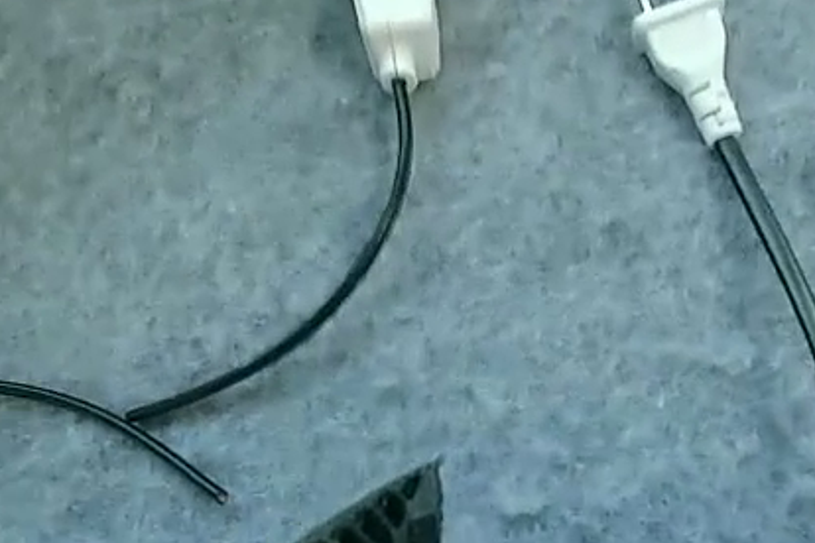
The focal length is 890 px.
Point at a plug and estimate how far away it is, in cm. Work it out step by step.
Location: (680, 34)
Edge pixels: (647, 55), (725, 44)
Size in pixels = sqrt((725 - 647)**2 + (55 - 44)**2) = 79 px
Real size ~ 1.9 cm
Distance = focal length * real size / size in pixels = 890 * 1.9 / 79 = 21.4 cm
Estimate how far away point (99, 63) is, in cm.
26.7
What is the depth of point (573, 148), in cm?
22.4
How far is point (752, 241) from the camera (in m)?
0.208
